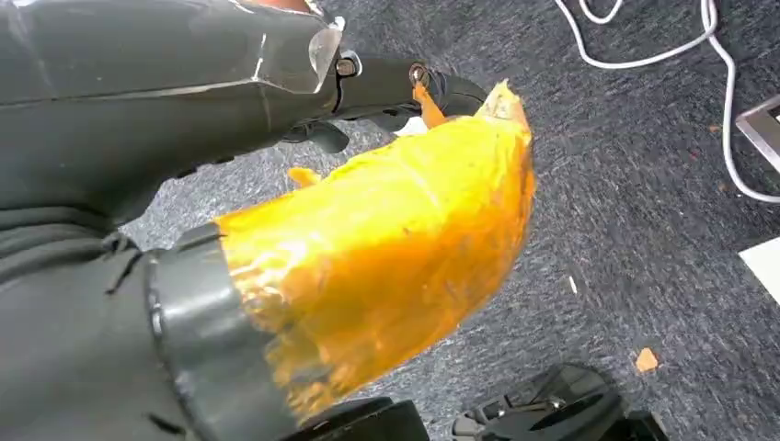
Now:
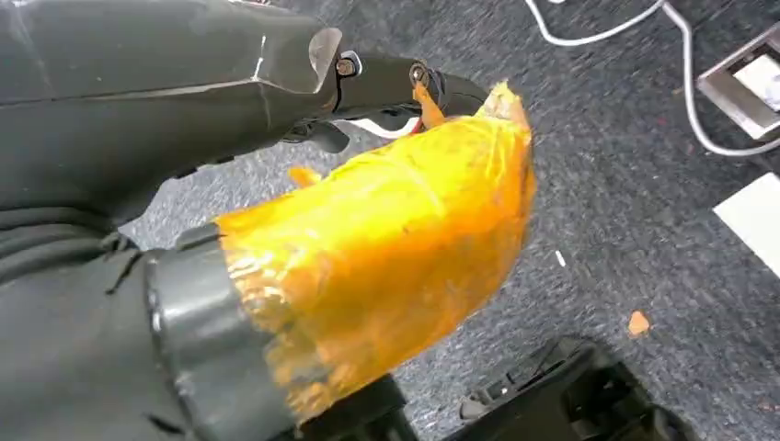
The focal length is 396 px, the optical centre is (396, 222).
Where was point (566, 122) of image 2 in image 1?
[594, 146]
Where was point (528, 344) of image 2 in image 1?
[530, 367]
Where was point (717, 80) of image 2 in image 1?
[757, 121]
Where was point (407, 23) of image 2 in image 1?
[442, 27]
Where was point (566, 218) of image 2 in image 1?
[583, 244]
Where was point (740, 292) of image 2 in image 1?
[758, 342]
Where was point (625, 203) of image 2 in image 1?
[646, 236]
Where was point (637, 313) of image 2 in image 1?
[647, 350]
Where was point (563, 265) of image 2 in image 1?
[574, 292]
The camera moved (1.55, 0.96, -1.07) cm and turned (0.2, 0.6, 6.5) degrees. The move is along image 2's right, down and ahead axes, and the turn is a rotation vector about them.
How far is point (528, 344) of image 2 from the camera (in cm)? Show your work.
Same point in image 1: (530, 367)
Lens distortion: small
Corrected for the turn = (530, 367) rotated by (-0.2, -0.6, -6.5) degrees = (541, 352)
Disparity in x = 541 - 528 = 13 px
Pixels from centre = 541 - 396 = 145 px
Depth = (focal length · move right - pixels from centre · move ahead) / disparity = (396 · 1.55 - 145 · (-1.07)) / 13 = (613.8 - (-155.15)) / 13 = 768.95 / 13 = 59.2 cm
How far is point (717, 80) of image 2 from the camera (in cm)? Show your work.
Same point in image 1: (757, 121)
Lens distortion: small
Corrected for the turn = (757, 121) rotated by (-0.2, -0.6, -6.5) degrees = (736, 84)
Disparity in x = 736 - 717 = 19 px
Pixels from centre = 736 - 396 = 340 px
Depth = (focal length · move right - pixels from centre · move ahead) / disparity = (396 · 1.55 - 340 · (-1.07)) / 19 = (613.8 - (-363.8)) / 19 = 977.6 / 19 = 51.5 cm
